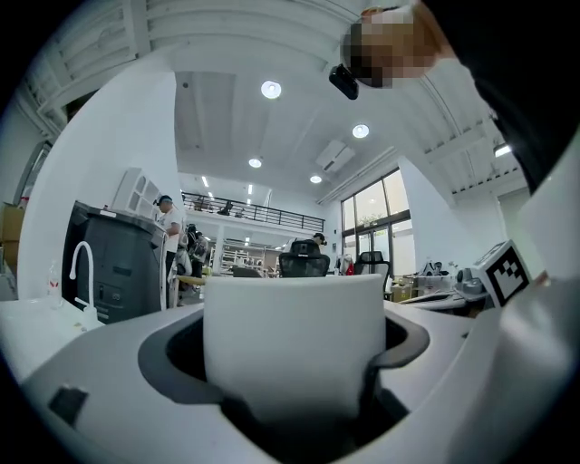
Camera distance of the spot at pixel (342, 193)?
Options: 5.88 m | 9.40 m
5.88 m
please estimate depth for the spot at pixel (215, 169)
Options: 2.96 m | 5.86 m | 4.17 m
5.86 m
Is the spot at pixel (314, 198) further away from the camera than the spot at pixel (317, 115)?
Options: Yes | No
Yes
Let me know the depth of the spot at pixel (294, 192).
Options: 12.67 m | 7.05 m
7.05 m
